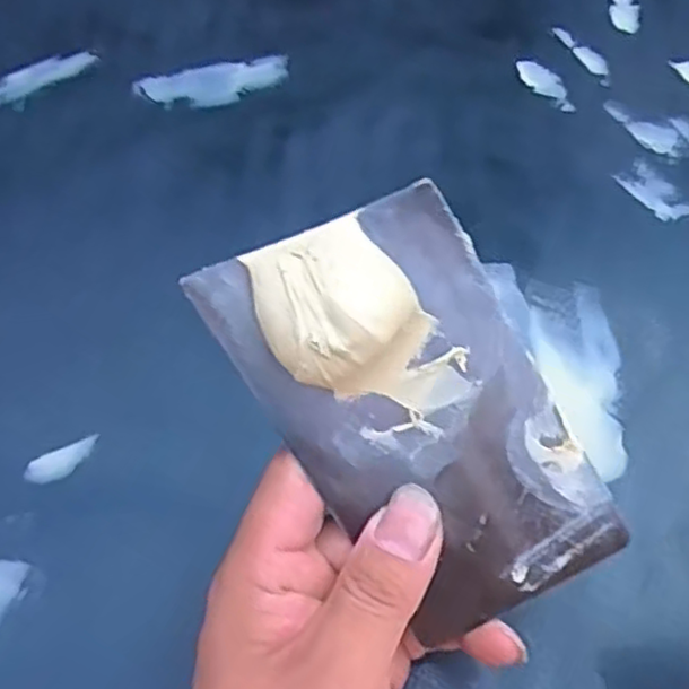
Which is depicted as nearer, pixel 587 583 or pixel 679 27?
pixel 587 583

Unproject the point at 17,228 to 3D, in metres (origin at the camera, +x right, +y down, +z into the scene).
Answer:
(-0.161, -0.057, 0.382)

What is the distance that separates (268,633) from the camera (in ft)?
0.722

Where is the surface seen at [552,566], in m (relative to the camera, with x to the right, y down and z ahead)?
(0.063, 0.067, 0.247)

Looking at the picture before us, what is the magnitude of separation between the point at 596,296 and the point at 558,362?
4.0 centimetres

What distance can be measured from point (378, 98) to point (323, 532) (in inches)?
9.91

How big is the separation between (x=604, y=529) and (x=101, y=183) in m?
0.281

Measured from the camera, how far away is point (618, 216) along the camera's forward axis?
379mm

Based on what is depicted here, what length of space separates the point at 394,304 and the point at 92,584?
0.179 meters

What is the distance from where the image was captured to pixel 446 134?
0.401 meters

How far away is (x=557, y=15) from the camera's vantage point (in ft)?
1.451

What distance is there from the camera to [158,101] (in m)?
0.411

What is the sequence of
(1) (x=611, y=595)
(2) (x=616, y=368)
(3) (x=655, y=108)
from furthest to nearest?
(3) (x=655, y=108), (2) (x=616, y=368), (1) (x=611, y=595)

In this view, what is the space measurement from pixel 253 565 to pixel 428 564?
0.164 feet

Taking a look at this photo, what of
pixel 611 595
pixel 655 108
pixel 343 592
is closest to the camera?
pixel 343 592

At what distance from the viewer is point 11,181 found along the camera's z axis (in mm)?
388

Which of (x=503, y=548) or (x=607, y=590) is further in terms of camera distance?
(x=607, y=590)

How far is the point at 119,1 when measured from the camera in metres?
0.455

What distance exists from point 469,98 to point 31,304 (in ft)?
0.796

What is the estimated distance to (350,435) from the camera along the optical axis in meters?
0.231

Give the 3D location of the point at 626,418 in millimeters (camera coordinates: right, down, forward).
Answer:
(116, 30, 333)

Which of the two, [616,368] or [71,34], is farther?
[71,34]

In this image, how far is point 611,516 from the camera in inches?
9.63
